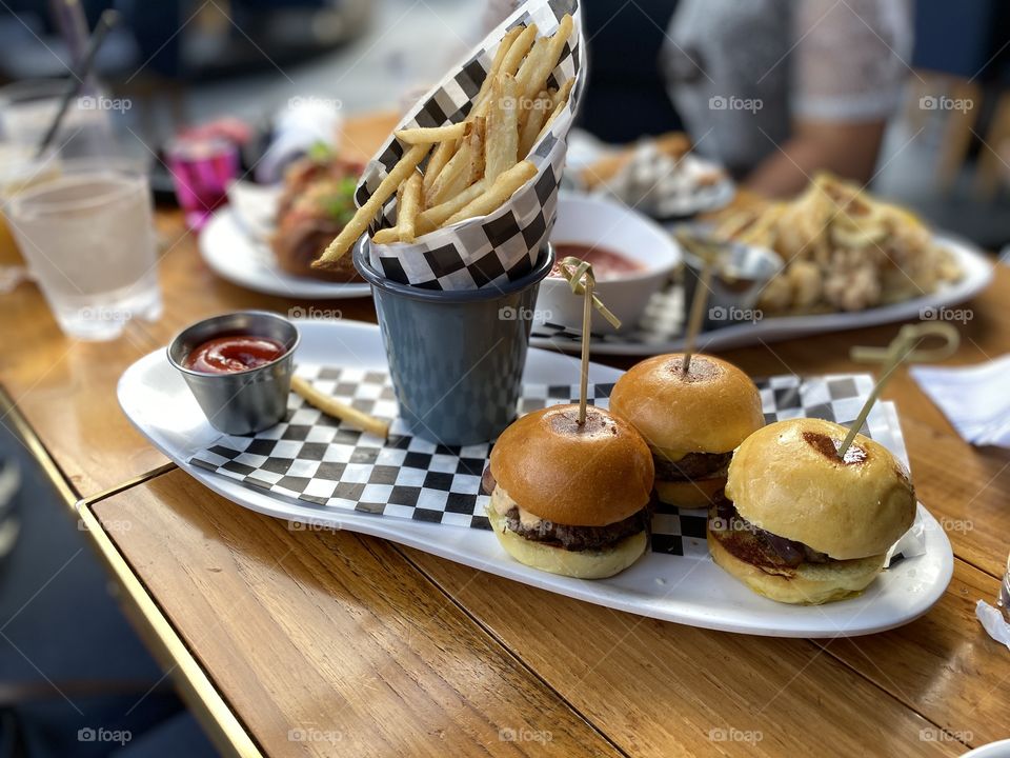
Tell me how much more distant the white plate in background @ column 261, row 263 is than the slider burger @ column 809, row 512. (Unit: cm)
Roughly 29.2 cm

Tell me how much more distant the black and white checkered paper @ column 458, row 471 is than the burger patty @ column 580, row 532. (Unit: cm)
Roughly 6.9 cm

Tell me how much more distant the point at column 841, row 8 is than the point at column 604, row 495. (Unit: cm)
Roughly 49.9 cm

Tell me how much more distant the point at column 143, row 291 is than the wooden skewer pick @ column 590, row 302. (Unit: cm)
Roughly 22.3 cm

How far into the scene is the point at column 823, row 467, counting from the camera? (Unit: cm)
Roughly 41.9 cm

